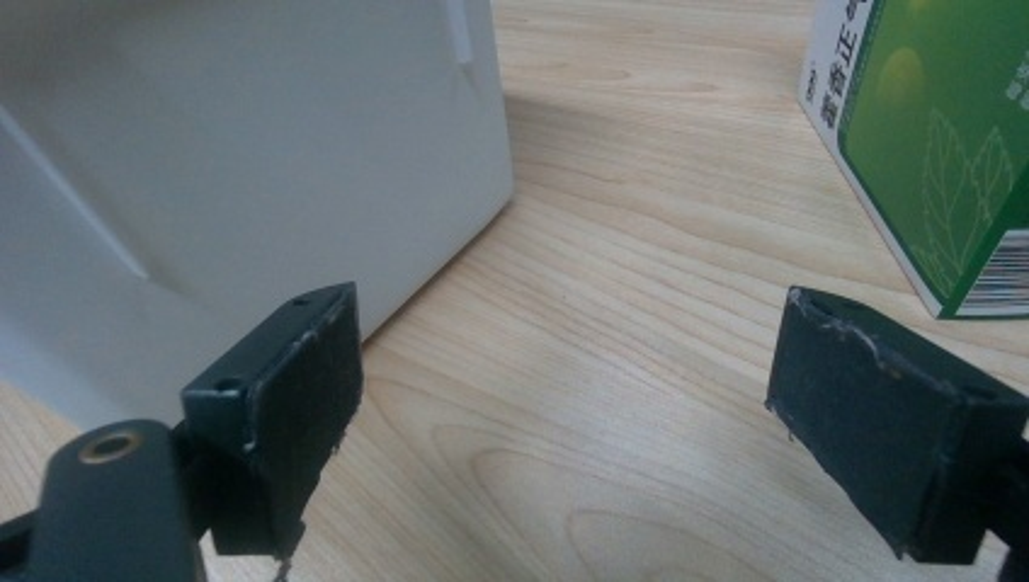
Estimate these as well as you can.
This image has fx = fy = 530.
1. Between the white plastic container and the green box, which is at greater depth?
The green box
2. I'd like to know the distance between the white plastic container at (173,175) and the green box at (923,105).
19.3 cm
